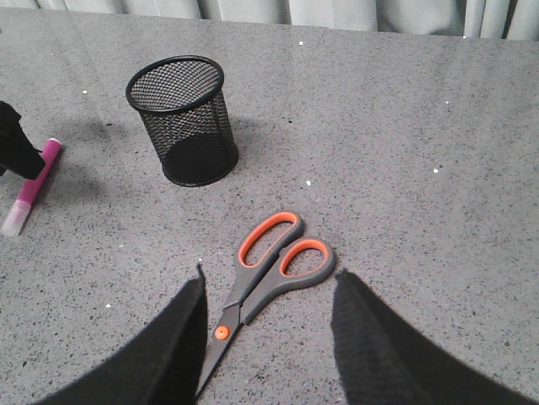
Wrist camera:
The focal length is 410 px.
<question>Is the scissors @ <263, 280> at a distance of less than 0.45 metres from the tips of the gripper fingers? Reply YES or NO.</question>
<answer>YES</answer>
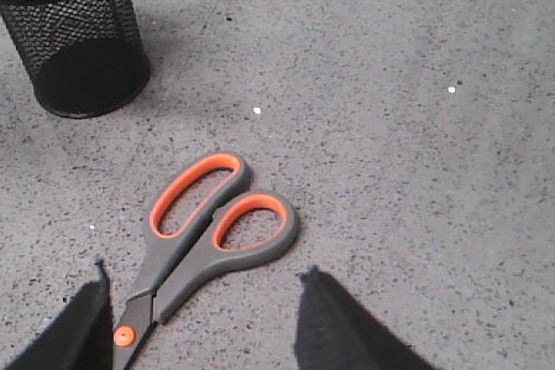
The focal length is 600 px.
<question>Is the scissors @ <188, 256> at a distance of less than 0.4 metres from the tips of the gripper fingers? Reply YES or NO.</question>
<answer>YES</answer>
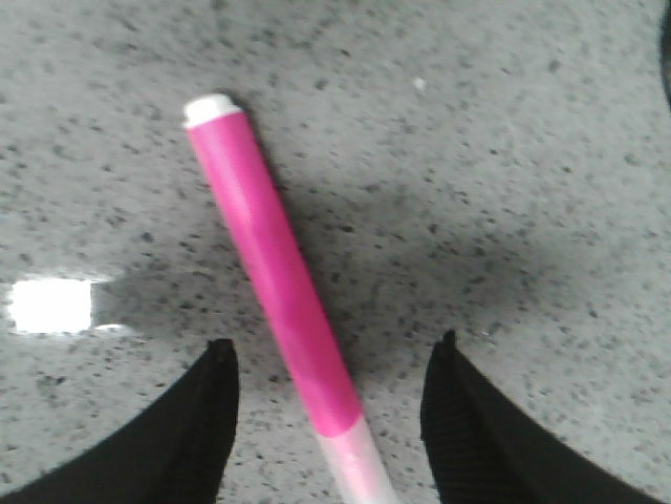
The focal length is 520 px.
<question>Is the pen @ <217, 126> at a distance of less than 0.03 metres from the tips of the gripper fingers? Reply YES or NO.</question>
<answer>NO</answer>
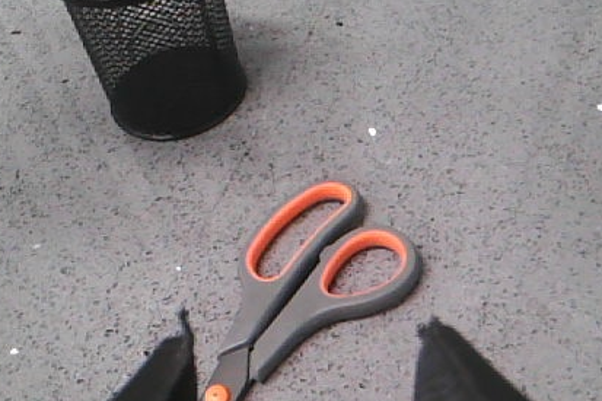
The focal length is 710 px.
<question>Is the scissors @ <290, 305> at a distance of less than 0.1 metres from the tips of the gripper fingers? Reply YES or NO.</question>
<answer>NO</answer>
